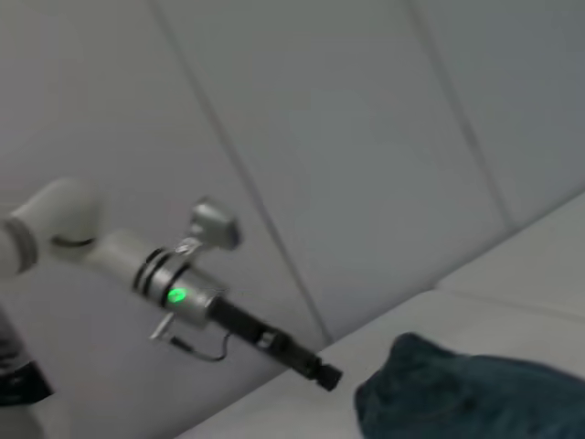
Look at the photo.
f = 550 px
The spot at pixel (285, 387) and the spot at pixel (483, 187): which is further from the camera? Answer: The spot at pixel (483, 187)
depth from camera for the spot at pixel (484, 141) Answer: 96.9 centimetres
Give me the range from the camera to the spot at pixel (216, 388). Answer: 88.4 centimetres
If I'm looking through this camera, how far away is the spot at pixel (249, 140)? Answer: 86.9 centimetres
